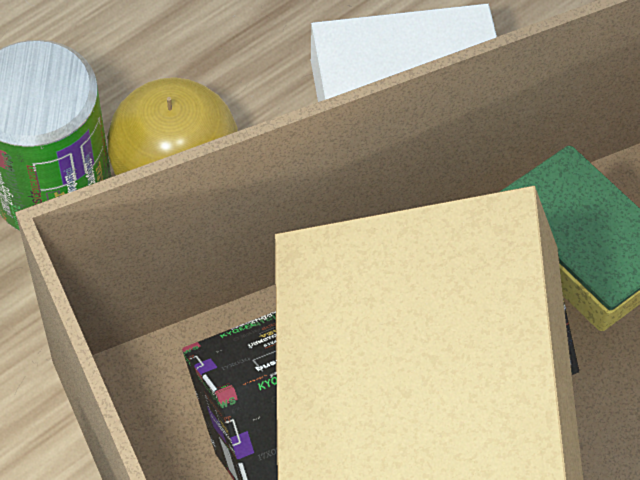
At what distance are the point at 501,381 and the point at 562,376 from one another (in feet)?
0.132

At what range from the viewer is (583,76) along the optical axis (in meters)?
1.036

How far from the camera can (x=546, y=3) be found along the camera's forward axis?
1.199m

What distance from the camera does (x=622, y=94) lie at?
1.075 m

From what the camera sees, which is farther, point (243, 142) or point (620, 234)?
point (620, 234)

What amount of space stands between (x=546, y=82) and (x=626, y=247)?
0.105 m

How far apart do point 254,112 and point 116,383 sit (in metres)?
0.209

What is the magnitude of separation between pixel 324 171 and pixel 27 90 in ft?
0.582

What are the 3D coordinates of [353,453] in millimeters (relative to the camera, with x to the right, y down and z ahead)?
(16, 105, 880)

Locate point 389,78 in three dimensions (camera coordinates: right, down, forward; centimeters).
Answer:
(3.7, -8.6, 95.7)

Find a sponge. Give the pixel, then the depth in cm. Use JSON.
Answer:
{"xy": [590, 235], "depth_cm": 100.9}

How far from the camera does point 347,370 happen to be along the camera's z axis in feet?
2.973

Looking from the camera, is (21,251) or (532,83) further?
(21,251)

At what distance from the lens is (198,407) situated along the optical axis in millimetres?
1041

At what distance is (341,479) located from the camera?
875 millimetres

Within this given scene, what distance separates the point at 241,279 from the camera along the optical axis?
1059 mm

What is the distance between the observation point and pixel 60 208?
2.996ft
